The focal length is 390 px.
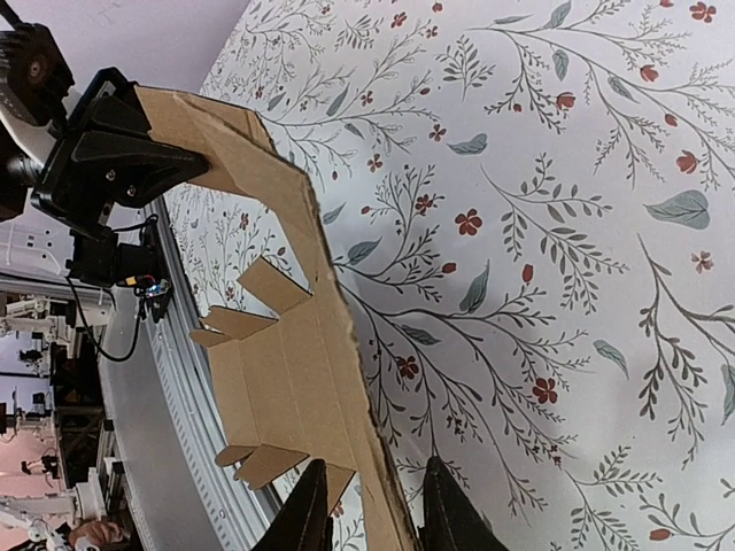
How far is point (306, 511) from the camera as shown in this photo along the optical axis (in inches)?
2.65

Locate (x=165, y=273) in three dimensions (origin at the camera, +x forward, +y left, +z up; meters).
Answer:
(0.534, 0.305, -0.001)

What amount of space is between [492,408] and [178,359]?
0.43m

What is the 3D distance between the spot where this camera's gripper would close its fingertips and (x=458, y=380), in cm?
13.3

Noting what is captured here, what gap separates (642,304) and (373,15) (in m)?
0.32

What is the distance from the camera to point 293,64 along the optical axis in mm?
383

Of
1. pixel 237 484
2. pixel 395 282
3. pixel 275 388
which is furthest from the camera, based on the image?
pixel 237 484

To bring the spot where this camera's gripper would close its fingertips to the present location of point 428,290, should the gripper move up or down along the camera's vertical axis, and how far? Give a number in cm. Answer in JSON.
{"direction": "up", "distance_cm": 4.2}

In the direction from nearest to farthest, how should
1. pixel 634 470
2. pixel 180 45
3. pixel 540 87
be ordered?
pixel 634 470 → pixel 540 87 → pixel 180 45

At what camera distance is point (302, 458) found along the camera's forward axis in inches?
10.89

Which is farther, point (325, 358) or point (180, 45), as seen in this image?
point (180, 45)

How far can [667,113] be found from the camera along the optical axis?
150 mm

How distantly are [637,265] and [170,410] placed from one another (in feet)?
1.82

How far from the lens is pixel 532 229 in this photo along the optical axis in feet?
0.65

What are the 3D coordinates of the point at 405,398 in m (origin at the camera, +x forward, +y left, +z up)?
(0.237, -0.023, -0.079)

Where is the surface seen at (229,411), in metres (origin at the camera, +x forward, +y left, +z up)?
(0.333, 0.130, -0.128)

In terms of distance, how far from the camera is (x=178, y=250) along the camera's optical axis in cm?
51.5

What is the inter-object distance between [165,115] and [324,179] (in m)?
0.17

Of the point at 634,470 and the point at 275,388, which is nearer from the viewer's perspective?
the point at 634,470

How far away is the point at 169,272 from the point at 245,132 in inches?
18.15

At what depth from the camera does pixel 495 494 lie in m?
0.19

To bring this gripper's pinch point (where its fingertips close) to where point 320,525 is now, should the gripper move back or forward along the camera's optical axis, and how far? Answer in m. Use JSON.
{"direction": "back", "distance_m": 0.017}

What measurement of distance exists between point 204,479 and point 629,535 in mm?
436

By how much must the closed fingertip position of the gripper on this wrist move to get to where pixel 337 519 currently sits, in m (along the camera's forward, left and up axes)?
(0.166, 0.026, -0.136)

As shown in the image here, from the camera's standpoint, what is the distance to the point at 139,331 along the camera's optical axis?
605mm

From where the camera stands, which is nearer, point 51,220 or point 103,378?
point 51,220

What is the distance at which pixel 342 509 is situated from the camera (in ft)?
0.85
